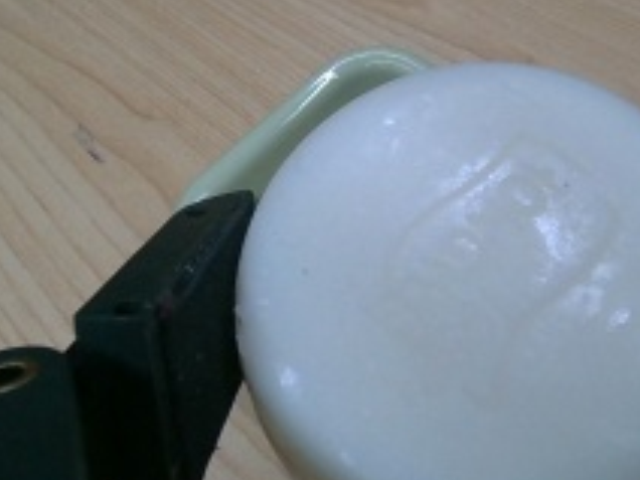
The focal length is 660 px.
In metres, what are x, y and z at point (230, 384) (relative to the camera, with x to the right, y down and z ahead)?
(-0.011, 0.018, 0.086)

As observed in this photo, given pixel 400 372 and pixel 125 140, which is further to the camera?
pixel 125 140

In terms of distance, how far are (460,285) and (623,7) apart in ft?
0.610

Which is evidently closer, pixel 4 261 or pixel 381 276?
pixel 381 276

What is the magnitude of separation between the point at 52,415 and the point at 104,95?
19.2 centimetres

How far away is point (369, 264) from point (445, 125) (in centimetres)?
2.0

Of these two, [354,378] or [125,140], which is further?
[125,140]

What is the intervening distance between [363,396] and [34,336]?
0.501 feet

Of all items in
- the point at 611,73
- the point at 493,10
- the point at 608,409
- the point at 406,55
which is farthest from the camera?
the point at 493,10

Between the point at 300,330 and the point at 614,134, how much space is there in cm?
4.4

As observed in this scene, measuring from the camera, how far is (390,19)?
8.98 inches

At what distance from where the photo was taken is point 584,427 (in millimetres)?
66

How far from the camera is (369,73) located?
0.181 metres

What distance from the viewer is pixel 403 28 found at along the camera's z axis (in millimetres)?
225

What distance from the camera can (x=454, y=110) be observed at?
0.080 m

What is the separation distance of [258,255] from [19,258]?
154 mm

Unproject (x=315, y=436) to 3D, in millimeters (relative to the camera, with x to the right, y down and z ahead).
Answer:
(0, 21, 73)

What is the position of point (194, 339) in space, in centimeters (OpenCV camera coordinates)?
(-1.3, 1.1, 7.6)

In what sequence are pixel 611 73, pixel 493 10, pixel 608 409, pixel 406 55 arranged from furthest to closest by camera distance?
1. pixel 493 10
2. pixel 611 73
3. pixel 406 55
4. pixel 608 409

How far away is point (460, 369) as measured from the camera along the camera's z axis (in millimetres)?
70

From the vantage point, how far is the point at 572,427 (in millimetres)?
66

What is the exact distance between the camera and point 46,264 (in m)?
0.210

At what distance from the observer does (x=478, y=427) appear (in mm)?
68
